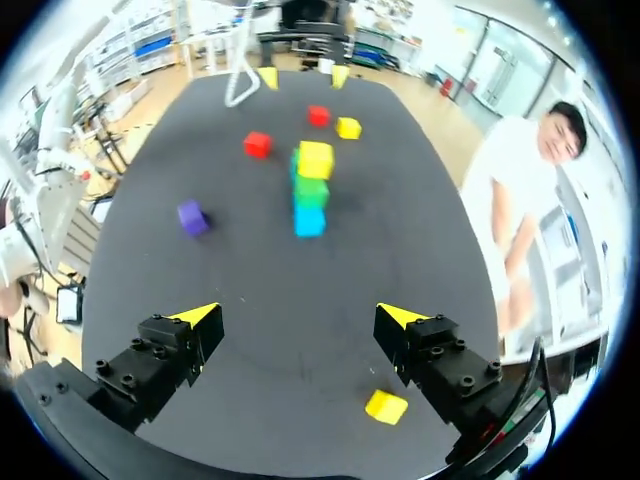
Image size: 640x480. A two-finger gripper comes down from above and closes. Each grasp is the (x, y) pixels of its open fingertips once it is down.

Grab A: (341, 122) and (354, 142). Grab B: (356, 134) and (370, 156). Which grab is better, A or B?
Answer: A

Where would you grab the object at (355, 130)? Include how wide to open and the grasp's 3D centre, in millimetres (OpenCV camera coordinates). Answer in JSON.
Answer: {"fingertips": [[332, 126], [362, 136]], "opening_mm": 63, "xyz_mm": [80, -199, 378]}

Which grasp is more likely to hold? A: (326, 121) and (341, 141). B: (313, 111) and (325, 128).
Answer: B

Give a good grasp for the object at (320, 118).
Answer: [[305, 119], [329, 119]]

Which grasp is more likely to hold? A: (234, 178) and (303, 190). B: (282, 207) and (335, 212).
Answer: B

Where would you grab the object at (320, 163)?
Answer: [[277, 177], [346, 187]]

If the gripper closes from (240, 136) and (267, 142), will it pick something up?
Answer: No

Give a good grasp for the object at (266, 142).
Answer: [[245, 141], [272, 160]]

